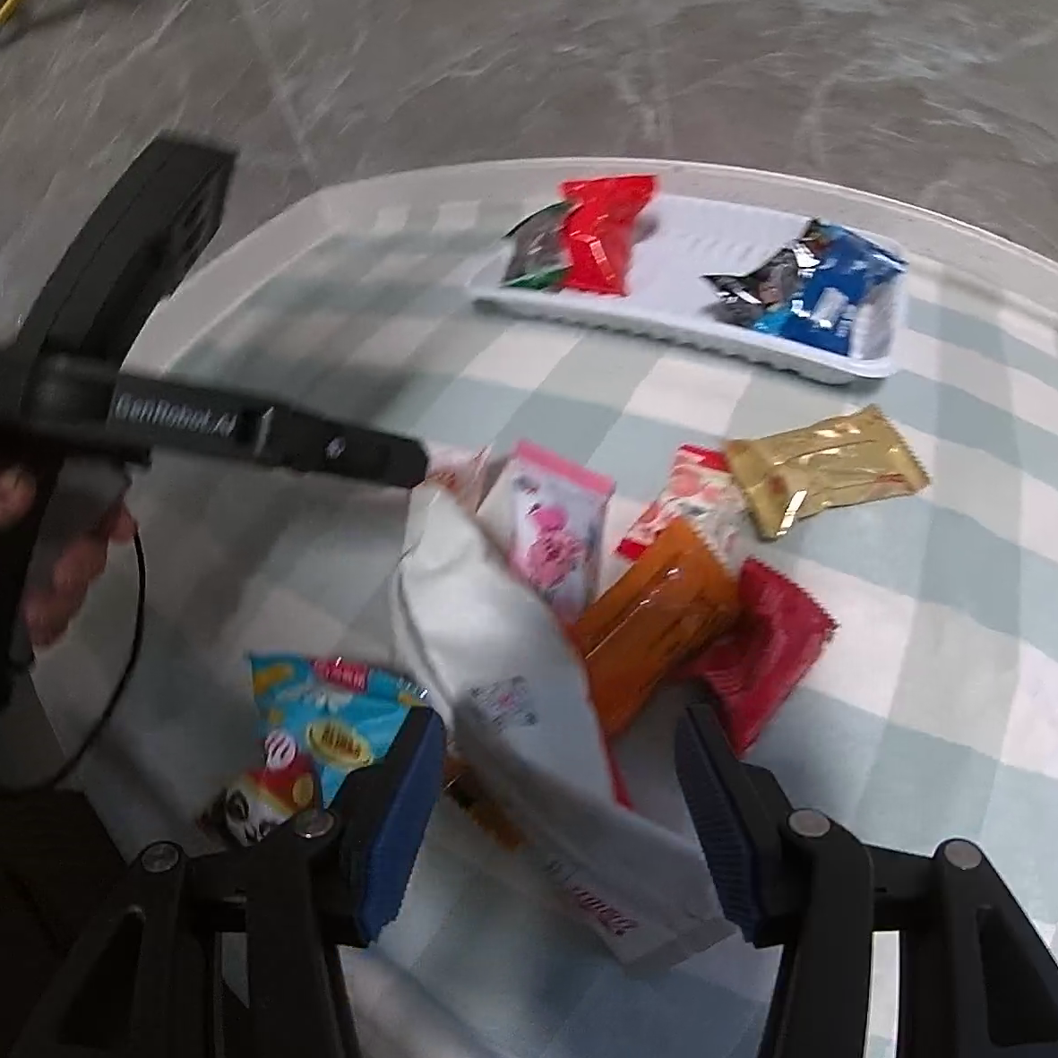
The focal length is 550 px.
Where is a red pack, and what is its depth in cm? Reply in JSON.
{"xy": [781, 630], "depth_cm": 17.0}
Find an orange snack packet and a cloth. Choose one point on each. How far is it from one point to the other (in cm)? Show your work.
Orange snack packet: pixel (677, 597), depth ≈ 18.3 cm
Cloth: pixel (991, 658), depth ≈ 16.4 cm
Gap in the image plane ≈ 13.3 cm
Depth gap = 18.3 - 16.4 = 1.9 cm
Straight-line distance = √(gap in the image plane² + depth gap²) = √(13.3² + 1.9²) = 13.4 cm
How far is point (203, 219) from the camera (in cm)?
13.8
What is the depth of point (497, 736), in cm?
13.7
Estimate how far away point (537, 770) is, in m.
0.133
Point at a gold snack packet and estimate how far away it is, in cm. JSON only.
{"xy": [841, 460], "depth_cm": 20.0}
